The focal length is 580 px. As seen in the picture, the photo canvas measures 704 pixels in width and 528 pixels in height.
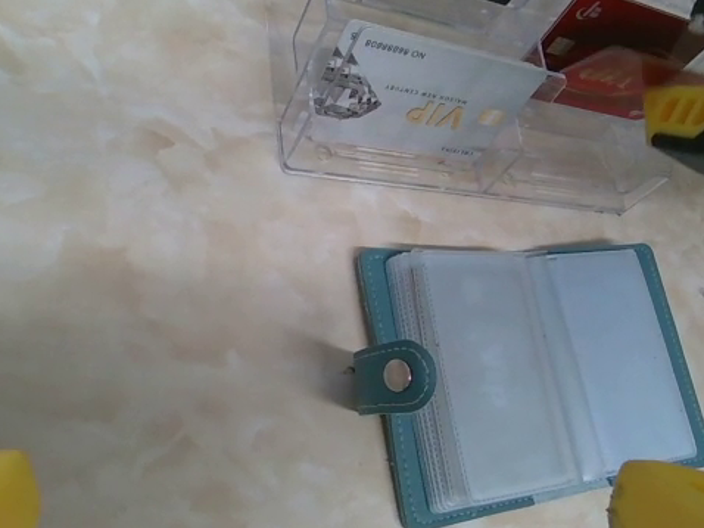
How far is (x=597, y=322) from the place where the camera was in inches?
10.27

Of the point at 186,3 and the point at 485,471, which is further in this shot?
the point at 186,3

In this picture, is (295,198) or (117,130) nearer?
(117,130)

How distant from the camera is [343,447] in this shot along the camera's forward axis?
0.20 metres

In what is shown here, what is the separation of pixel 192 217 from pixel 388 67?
0.293ft

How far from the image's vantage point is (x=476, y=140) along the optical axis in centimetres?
25.2

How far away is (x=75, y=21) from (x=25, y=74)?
0.03 meters

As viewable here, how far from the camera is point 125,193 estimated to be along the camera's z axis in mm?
196

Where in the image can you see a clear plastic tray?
(301, 136)

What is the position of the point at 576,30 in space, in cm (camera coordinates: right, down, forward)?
(9.4, -9.8, 24.9)

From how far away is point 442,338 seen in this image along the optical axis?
21.9 cm

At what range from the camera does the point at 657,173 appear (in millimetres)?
345

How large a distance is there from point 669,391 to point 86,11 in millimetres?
291

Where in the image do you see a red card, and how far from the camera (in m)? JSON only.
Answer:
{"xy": [610, 40], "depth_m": 0.258}

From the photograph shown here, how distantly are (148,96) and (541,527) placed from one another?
0.22m

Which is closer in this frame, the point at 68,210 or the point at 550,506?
the point at 68,210

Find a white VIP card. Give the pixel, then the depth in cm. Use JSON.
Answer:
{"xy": [426, 99], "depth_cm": 22.5}

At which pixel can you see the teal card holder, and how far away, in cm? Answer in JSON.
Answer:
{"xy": [536, 373], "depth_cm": 23.5}

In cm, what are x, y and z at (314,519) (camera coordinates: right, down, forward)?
(-1.2, 8.3, 18.5)

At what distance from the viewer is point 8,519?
0.273 feet

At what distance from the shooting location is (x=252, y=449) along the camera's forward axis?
185 millimetres
